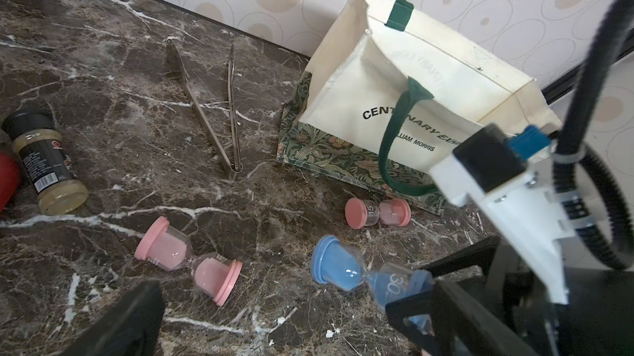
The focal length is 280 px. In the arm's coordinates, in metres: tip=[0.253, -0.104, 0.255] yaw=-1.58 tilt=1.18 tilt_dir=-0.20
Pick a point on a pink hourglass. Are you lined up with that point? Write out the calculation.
Pink hourglass: at (164, 247)
Going straight down, the gripper lands at: (189, 348)
Offset right in the image ≈ -0.047 m
Offset up in the image ≈ 0.077 m
Image right, in the arm's axes = (cos(yaw), sin(yaw)) = (cos(-1.58), sin(-1.58)) = (-0.009, -1.000)
Image up, in the arm's axes = (-sin(yaw), cos(yaw)) = (1.000, -0.009)
Move = offset right × image right + offset up × image up = -0.047 × (-0.009, -1.000) + 0.077 × (1.000, -0.009) = (0.077, 0.046) m
Target = tip + move = (0.253, -0.104) + (0.077, 0.046) = (0.330, -0.058) m
Length of the move = √(0.077² + 0.046²) = 0.090 m
Lined up (within 0.02 m)? 0.090 ≥ 0.02, so no
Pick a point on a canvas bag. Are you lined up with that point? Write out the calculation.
Canvas bag: at (391, 65)
Going straight down, the gripper lands at: (189, 348)
Offset right in the image ≈ 0.120 m
Offset up in the image ≈ 0.212 m
Image right, in the arm's axes = (cos(yaw), sin(yaw)) = (cos(-1.58), sin(-1.58)) = (-0.009, -1.000)
Image up, in the arm's axes = (-sin(yaw), cos(yaw)) = (1.000, -0.009)
Move = offset right × image right + offset up × image up = 0.120 × (-0.009, -1.000) + 0.212 × (1.000, -0.009) = (0.211, -0.122) m
Target = tip + move = (0.253, -0.104) + (0.211, -0.122) = (0.464, -0.226) m
Length of the move = √(0.211² + (-0.122)²) = 0.244 m
Lined up (within 0.02 m)? 0.244 ≥ 0.02, so no
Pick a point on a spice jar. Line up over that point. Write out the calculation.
Spice jar: at (29, 127)
Going straight down, the gripper lands at: (189, 348)
Offset right in the image ≈ -0.203 m
Offset up in the image ≈ 0.169 m
Image right, in the arm's axes = (cos(yaw), sin(yaw)) = (cos(-1.58), sin(-1.58)) = (-0.009, -1.000)
Image up, in the arm's axes = (-sin(yaw), cos(yaw)) = (1.000, -0.009)
Move = offset right × image right + offset up × image up = -0.203 × (-0.009, -1.000) + 0.169 × (1.000, -0.009) = (0.171, 0.201) m
Target = tip + move = (0.253, -0.104) + (0.171, 0.201) = (0.424, 0.097) m
Length of the move = √(0.171² + 0.201²) = 0.264 m
Lined up already (within 0.02 m)? 0.264 ≥ 0.02, so no
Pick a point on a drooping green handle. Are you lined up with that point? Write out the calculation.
Drooping green handle: at (415, 94)
Going straight down, the gripper lands at: (189, 348)
Offset right in the image ≈ 0.152 m
Offset up in the image ≈ 0.192 m
Image right, in the arm's axes = (cos(yaw), sin(yaw)) = (cos(-1.58), sin(-1.58)) = (-0.009, -1.000)
Image up, in the arm's axes = (-sin(yaw), cos(yaw)) = (1.000, -0.009)
Move = offset right × image right + offset up × image up = 0.152 × (-0.009, -1.000) + 0.192 × (1.000, -0.009) = (0.191, -0.154) m
Target = tip + move = (0.253, -0.104) + (0.191, -0.154) = (0.444, -0.258) m
Length of the move = √(0.191² + (-0.154)²) = 0.245 m
Lined up (within 0.02 m)? 0.245 ≥ 0.02, so no
